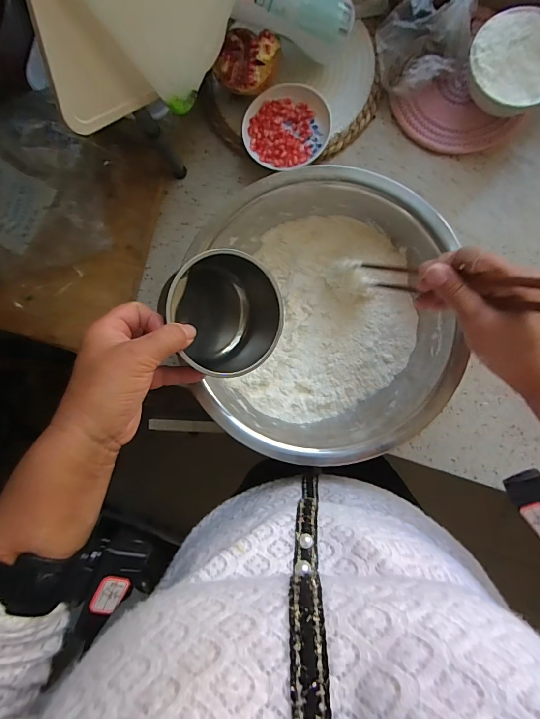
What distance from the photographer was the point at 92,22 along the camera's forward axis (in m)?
0.28

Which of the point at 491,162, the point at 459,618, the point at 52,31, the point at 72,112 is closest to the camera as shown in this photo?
the point at 459,618

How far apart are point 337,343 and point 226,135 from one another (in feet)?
1.06

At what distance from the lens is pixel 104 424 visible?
24.9cm

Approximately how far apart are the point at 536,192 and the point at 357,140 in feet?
0.79

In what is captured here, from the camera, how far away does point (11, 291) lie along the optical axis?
1.580ft

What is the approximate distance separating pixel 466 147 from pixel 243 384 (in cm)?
42.4

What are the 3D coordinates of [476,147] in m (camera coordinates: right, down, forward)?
(0.269, -0.277, 0.488)

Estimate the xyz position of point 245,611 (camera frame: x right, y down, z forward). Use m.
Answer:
(-0.012, 0.122, 0.182)

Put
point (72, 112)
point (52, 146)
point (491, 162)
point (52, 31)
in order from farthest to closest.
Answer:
point (491, 162), point (52, 146), point (72, 112), point (52, 31)

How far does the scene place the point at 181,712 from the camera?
0.14 m

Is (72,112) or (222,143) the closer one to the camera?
(72,112)

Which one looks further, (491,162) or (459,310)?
(491,162)

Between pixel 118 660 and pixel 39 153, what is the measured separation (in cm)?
44.6

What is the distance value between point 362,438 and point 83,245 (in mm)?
426

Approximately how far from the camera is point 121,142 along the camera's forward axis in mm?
432

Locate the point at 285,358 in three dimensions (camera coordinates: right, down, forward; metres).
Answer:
(0.020, -0.001, 0.480)

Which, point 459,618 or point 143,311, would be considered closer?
point 459,618

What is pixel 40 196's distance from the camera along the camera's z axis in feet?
1.33

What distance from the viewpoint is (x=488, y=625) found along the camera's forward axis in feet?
0.56

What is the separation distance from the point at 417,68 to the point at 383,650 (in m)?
0.57

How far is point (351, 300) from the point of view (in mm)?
469

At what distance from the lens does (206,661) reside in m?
0.16
